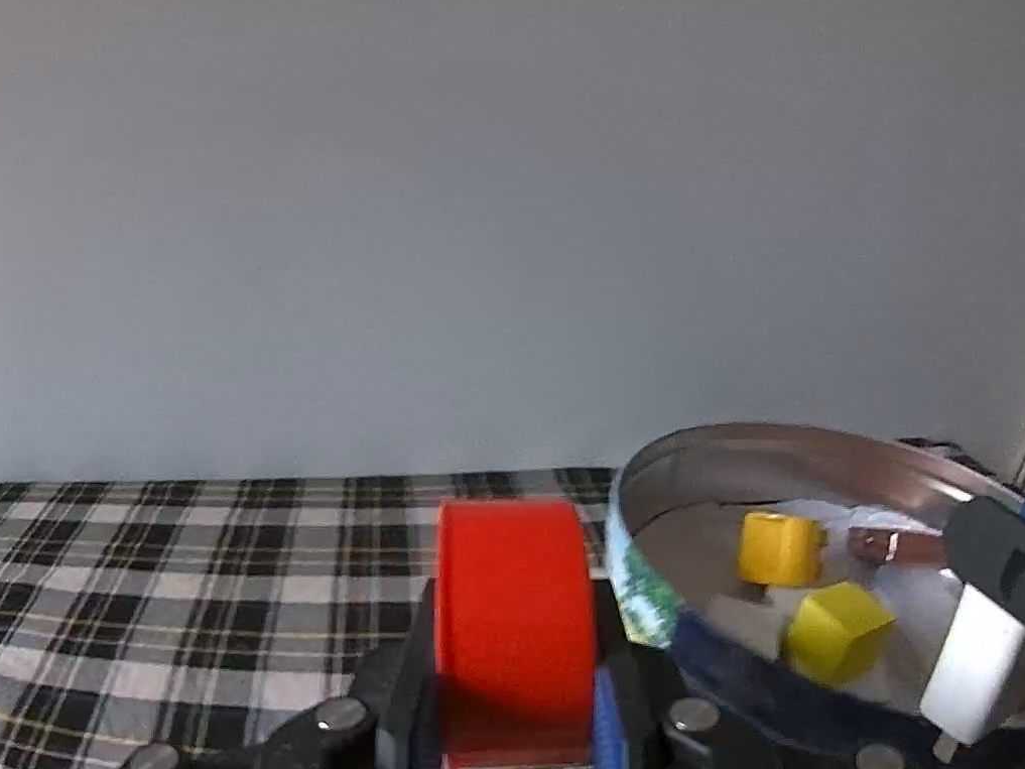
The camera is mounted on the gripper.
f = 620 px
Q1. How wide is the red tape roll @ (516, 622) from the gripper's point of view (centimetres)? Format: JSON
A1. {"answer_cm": 2.5}

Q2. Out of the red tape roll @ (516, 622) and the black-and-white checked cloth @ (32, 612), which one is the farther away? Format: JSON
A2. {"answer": "black-and-white checked cloth"}

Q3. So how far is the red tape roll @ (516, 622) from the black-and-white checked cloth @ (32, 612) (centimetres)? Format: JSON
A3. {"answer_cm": 26.7}

